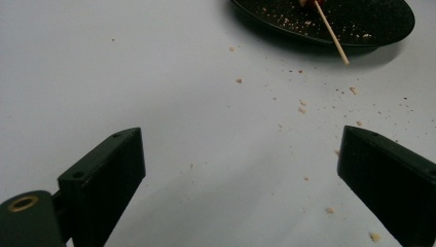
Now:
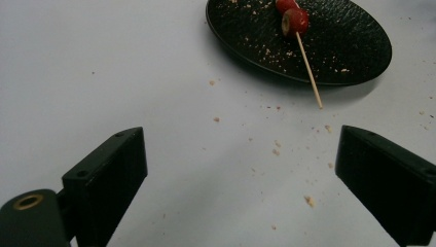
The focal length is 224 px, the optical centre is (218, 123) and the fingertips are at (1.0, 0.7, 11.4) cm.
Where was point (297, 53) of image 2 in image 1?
[315, 22]
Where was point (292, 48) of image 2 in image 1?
[310, 19]
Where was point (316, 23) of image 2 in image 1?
out of view
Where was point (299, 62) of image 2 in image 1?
[319, 29]
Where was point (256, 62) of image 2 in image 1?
[277, 25]
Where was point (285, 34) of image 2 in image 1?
[302, 5]
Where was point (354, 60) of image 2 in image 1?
[375, 27]
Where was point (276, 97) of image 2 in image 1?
[297, 62]
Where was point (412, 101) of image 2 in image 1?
out of view
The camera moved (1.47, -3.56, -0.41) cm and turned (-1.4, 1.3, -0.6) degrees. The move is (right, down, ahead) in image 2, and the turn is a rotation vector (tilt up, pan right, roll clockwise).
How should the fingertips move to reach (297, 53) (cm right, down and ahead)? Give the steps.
Match in image 1: (315, 22)
Lens distortion: small
Corrected for the turn = (315, 22) rotated by (1.4, -1.3, 0.6) degrees = (311, 17)
Shift in y = 17 - 53 = -36 px
Pixels from centre = 17 - 123 = -106 px
Depth = (focal length * move down - pixels from centre * move ahead) / shift = (224 * (-3.56) - (-106) * (-0.41)) / (-36) = (-797.44 - 43.46) / (-36) = -840.9 / (-36) = 23.4 cm
Right of the camera = (x - centre x) * depth / focal length = (297 - 218) * 23.4 / 224 = 8.3 cm
Down from the camera = (y - centre y) * depth / focal length = (53 - 123) * 23.4 / 224 = -7.3 cm
From the fingertips = (right, down, depth) - fingertips = (8.3, -7.3, 23.4) - (1.0, 0.7, 11.4) = (7.3, -8.0, 12.0) cm
Between the fingers? no
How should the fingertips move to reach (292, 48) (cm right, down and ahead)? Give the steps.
Match in image 1: (310, 19)
Lens distortion: small
Corrected for the turn = (310, 19) rotated by (1.4, -1.3, 0.6) degrees = (306, 14)
Shift in y = 14 - 48 = -34 px
Pixels from centre = 14 - 123 = -109 px
Depth = (focal length * move down - pixels from centre * move ahead) / shift = (224 * (-3.56) - (-109) * (-0.41)) / (-34) = (-797.44 - 44.69) / (-34) = -842.13 / (-34) = 24.8 cm
Right of the camera = (x - centre x) * depth / focal length = (292 - 218) * 24.8 / 224 = 8.2 cm
Down from the camera = (y - centre y) * depth / focal length = (48 - 123) * 24.8 / 224 = -8.3 cm
From the fingertips = (right, down, depth) - fingertips = (8.2, -8.3, 24.8) - (1.0, 0.7, 11.4) = (7.2, -9.0, 13.4) cm
Between the fingers? no
